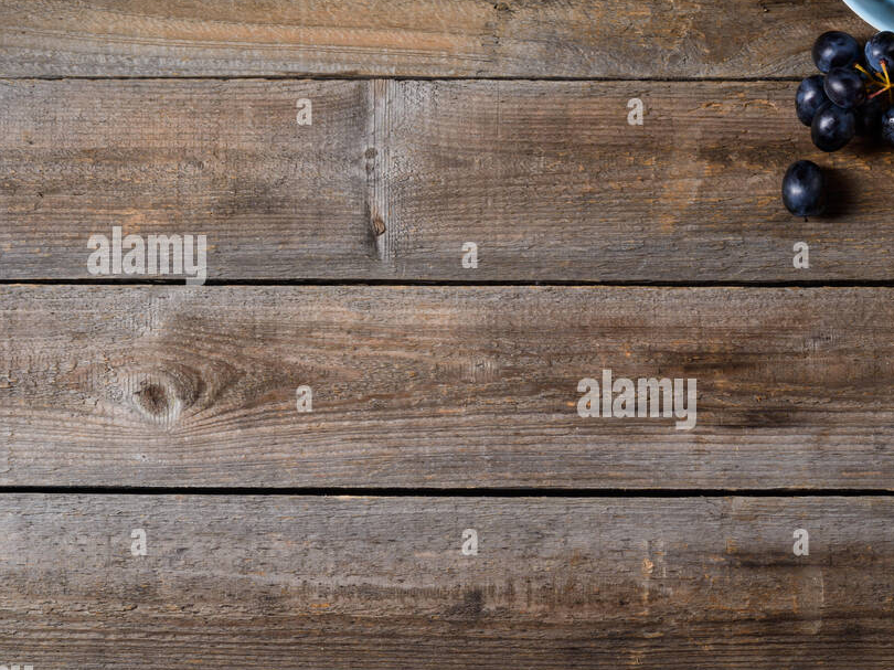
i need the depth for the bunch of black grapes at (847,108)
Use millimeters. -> Looking through the camera, the bunch of black grapes at (847,108) is about 525 millimeters away.
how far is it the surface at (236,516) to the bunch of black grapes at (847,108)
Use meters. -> Going straight from the surface at (236,516) to the bunch of black grapes at (847,108) covers 0.308 meters.
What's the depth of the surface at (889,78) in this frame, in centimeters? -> In this image, the depth of the surface at (889,78) is roughly 52.7 centimeters.
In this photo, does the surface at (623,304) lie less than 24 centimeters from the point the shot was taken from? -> no
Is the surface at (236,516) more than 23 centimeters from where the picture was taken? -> yes
